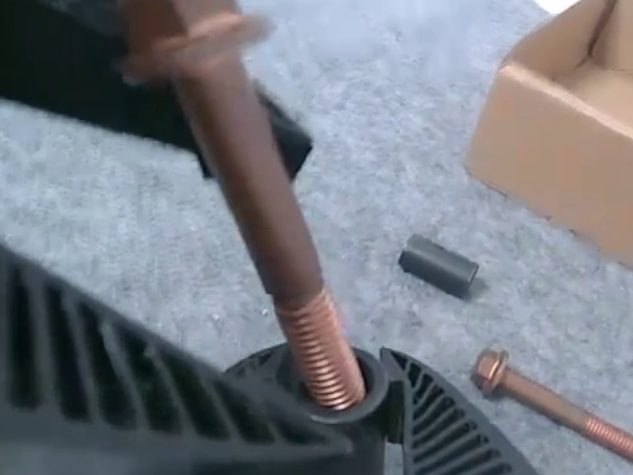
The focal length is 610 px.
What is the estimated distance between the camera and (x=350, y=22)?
0.43m

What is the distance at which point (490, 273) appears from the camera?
0.954ft

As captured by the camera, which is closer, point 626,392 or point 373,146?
point 626,392

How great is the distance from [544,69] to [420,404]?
0.32 meters

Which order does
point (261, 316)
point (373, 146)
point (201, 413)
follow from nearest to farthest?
1. point (201, 413)
2. point (261, 316)
3. point (373, 146)

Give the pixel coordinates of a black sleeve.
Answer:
(340,474)

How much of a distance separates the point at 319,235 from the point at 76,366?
23.3 centimetres

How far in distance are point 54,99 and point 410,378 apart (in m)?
0.08

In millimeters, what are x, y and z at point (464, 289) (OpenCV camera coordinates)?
(66, 23, 267)

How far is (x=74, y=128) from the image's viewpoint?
325 millimetres

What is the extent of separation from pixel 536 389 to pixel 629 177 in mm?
112

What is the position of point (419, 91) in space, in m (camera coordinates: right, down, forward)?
(0.065, -0.093, 0.384)

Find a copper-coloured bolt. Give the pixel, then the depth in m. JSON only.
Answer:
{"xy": [246, 184], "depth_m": 0.091}

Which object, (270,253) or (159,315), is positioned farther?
(159,315)

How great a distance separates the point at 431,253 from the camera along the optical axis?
0.27m

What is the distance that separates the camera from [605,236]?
0.987 ft

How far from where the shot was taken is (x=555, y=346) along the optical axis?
0.27m

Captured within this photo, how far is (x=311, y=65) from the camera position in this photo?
38.7 cm

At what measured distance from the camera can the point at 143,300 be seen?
10.31 inches
